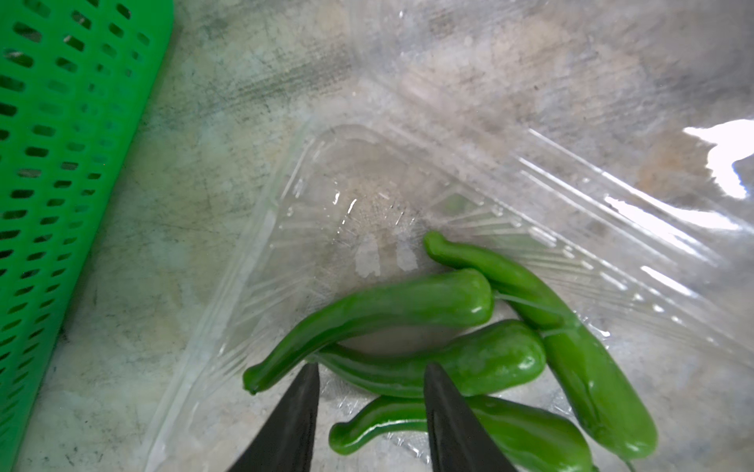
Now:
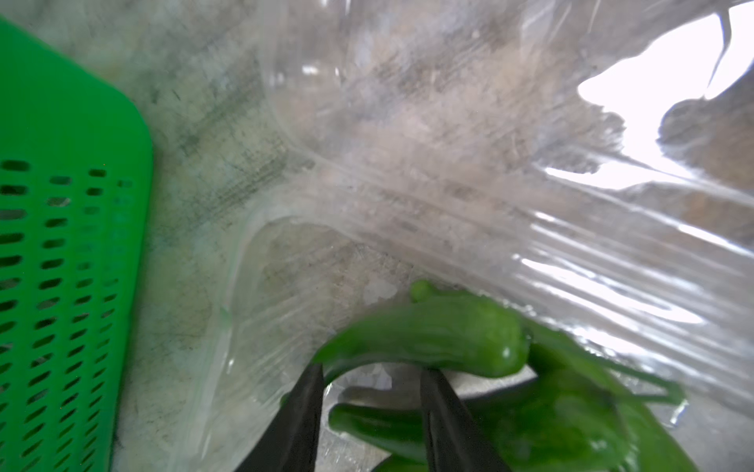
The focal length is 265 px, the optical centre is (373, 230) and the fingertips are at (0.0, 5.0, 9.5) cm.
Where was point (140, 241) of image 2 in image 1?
[141, 112]
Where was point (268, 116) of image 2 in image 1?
[309, 20]
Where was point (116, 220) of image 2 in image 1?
[128, 74]
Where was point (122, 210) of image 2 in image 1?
[135, 65]
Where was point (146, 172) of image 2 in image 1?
[163, 41]
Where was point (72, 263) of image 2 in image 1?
[76, 99]
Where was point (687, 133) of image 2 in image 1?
[649, 121]
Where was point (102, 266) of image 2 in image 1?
[102, 119]
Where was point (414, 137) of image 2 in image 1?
[444, 75]
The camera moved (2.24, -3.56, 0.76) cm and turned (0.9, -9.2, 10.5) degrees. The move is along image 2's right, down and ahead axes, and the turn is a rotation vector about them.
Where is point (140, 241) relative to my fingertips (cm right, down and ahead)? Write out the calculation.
Same point in image 1: (141, 112)
Lens distortion: small, but non-square pixels can throw off triangulation
Depth ~ 13.5 cm
Right of the camera = (x - centre x) * depth / focal length = (140 - 373) * 13.5 / 265 = -11.9 cm
Down from the camera = (y - centre y) * depth / focal length = (241 - 230) * 13.5 / 265 = 0.6 cm
Offset = (right, down, depth) - fingertips = (-11.9, 0.6, 13.5) - (0.0, 5.0, 9.5) = (-11.9, -4.4, 4.0) cm
Would the fingertips close on that exact spot? no
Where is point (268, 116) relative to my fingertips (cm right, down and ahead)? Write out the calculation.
Same point in image 1: (309, 20)
Lens distortion: small
Without the rotation = (309, 20) rotated by (-0.9, 9.2, -10.5) degrees = (318, 45)
Shift in y = 45 - 116 = -71 px
Pixels from centre = 45 - 230 = -185 px
Depth = (focal length * move down - pixels from centre * move ahead) / shift = (265 * (-3.56) - (-185) * 0.76) / (-71) = (-943.4 - (-140.6)) / (-71) = -802.8 / (-71) = 11.3 cm
Right of the camera ~ -4.5 cm
Down from the camera ~ -4.5 cm
Offset = (right, down, depth) - fingertips = (-4.5, -4.5, 11.3) - (0.0, 5.0, 9.5) = (-4.5, -9.5, 1.8) cm
Would the fingertips close on that exact spot? no
